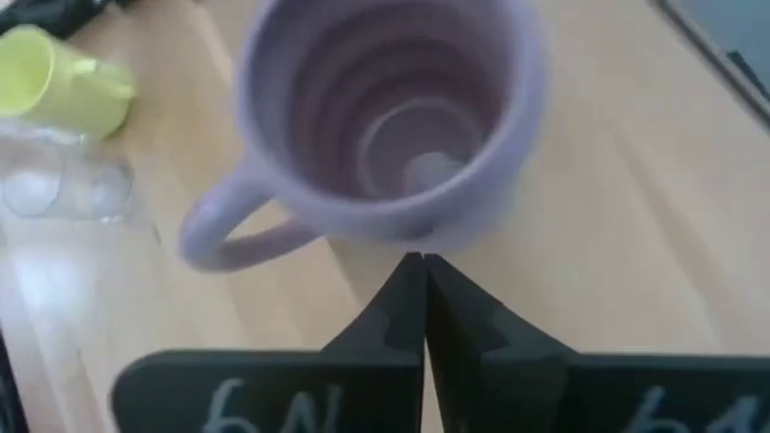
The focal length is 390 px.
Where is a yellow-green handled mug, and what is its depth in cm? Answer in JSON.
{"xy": [54, 77], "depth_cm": 35.7}
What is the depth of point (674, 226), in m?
0.298
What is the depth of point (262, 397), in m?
0.035
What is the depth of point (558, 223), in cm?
31.7
